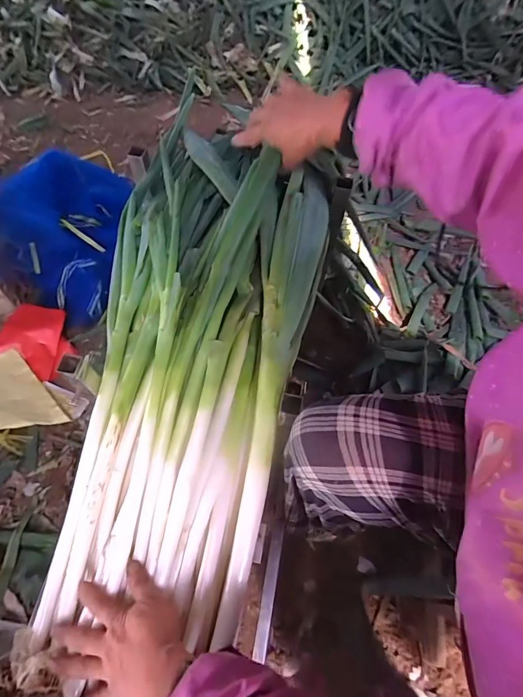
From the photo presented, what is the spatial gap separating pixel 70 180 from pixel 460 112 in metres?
0.986

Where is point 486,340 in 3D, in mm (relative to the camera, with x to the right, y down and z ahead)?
(587, -20, 984)

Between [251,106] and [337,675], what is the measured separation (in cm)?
193.8

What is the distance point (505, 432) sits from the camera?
1.014ft

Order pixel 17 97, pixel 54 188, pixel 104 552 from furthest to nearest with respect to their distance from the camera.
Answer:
pixel 17 97
pixel 54 188
pixel 104 552

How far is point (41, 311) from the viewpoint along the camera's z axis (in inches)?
35.44

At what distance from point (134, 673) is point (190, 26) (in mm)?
2353

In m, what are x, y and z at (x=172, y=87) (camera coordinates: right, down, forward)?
(-0.401, -1.170, 1.643)

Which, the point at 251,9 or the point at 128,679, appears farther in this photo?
the point at 251,9

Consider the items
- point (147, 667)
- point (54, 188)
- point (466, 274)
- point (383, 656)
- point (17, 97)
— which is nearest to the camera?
point (147, 667)

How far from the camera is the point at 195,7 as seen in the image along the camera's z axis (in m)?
1.867

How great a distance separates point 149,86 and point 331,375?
158.5 cm

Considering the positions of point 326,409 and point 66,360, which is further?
point 66,360

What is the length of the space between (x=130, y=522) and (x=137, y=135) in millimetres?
1572

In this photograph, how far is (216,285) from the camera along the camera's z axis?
0.475 meters

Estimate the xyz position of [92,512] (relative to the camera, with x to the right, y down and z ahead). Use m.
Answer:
(-0.212, 0.206, 0.463)

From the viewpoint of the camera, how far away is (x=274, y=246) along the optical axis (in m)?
0.522

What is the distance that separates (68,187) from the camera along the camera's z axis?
38.60 inches

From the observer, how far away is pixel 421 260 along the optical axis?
1141 millimetres

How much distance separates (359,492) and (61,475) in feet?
2.288

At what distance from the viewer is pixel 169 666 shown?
1.123 ft

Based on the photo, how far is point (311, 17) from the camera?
169.9 centimetres

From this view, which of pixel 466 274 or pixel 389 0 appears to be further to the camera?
pixel 389 0
